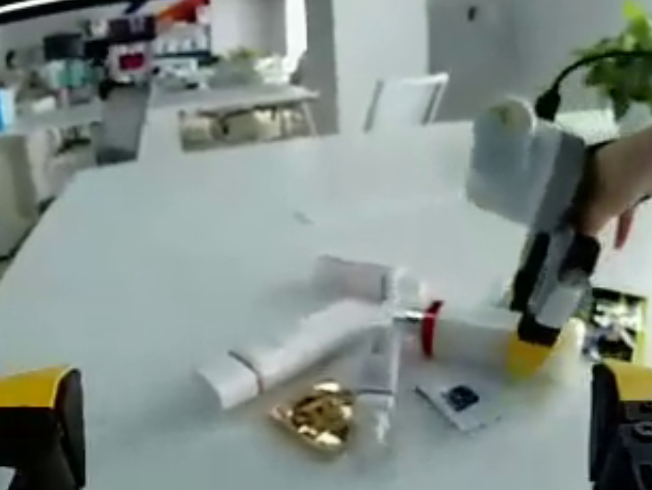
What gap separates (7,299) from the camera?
448 millimetres

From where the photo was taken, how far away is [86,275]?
507 mm

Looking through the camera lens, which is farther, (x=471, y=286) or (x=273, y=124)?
(x=273, y=124)

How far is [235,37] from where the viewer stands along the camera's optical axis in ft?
16.156

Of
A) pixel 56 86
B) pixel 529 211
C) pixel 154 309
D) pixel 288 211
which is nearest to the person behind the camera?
pixel 529 211

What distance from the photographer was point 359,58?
268.6 centimetres

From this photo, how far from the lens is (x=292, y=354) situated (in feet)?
1.114

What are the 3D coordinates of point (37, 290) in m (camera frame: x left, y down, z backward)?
(0.349, 0.067, -0.468)

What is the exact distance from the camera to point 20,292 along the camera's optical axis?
46.1 cm

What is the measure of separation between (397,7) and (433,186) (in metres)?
2.355

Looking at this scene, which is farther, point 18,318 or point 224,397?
point 18,318

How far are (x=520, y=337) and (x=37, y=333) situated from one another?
441 mm

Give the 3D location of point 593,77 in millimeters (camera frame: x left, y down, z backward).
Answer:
(-670, -392, -923)

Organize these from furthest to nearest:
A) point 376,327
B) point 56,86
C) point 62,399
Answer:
point 56,86 → point 376,327 → point 62,399

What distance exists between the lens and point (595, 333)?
34.7 cm

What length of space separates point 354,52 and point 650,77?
2142 mm

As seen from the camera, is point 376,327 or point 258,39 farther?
point 258,39

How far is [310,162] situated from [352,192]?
22.4cm

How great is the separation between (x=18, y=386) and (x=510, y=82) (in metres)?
3.202

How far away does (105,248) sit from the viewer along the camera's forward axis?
588mm

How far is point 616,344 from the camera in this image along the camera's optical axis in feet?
1.082

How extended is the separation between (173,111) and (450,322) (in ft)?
7.457

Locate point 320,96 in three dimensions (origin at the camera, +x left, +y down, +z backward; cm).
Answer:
(3.5, -99.7, -294.3)
